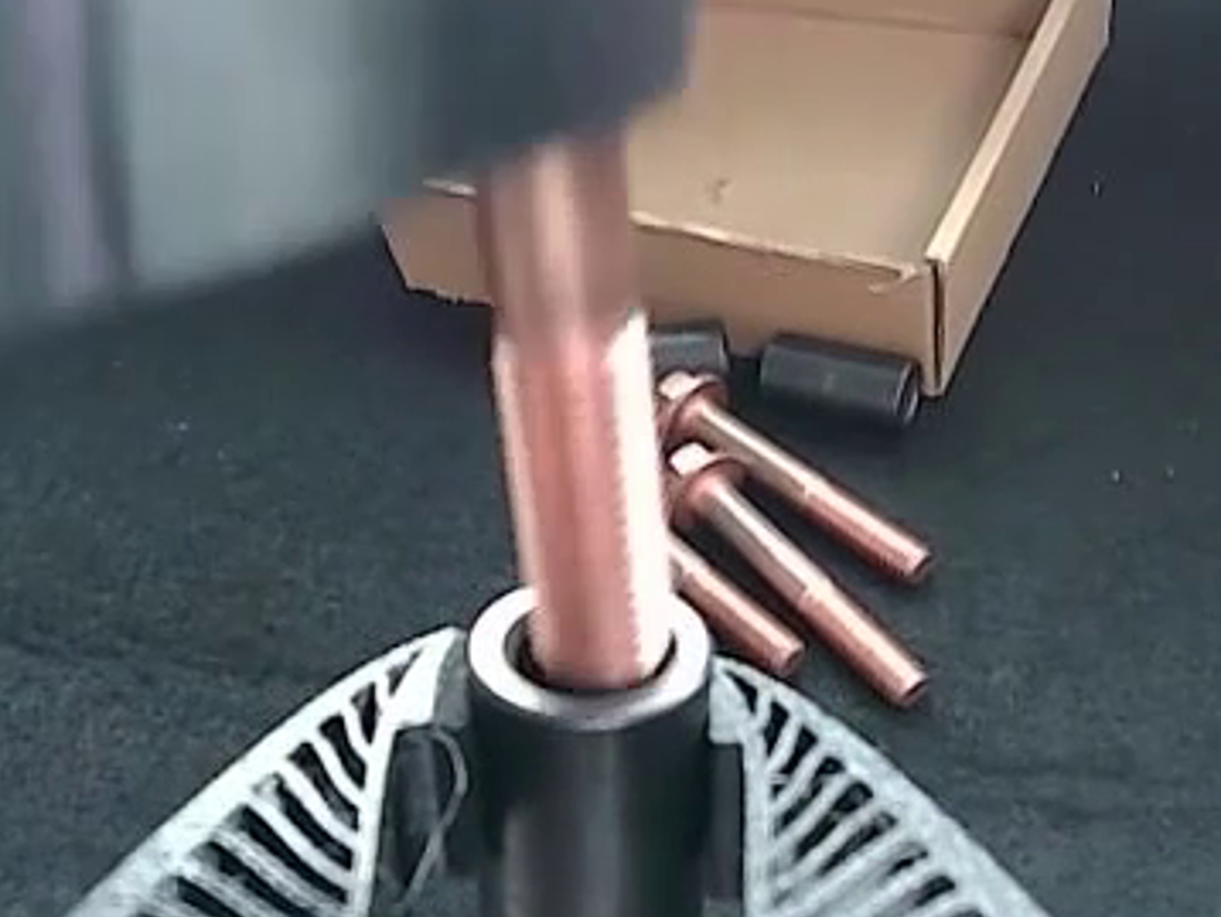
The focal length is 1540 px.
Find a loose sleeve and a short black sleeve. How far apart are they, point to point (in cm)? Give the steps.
Loose sleeve: pixel (833, 376), depth ≈ 37.5 cm
Short black sleeve: pixel (588, 898), depth ≈ 12.3 cm
Offset in the image plane ≈ 7.6 cm
Depth offset = 37.5 - 12.3 = 25.2 cm
Distance = sqrt(offset in the image plane^2 + depth offset^2) = sqrt(7.6^2 + 25.2^2) = 26.3 cm
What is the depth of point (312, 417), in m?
0.418
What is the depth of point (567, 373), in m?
0.111
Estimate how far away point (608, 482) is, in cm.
11.1
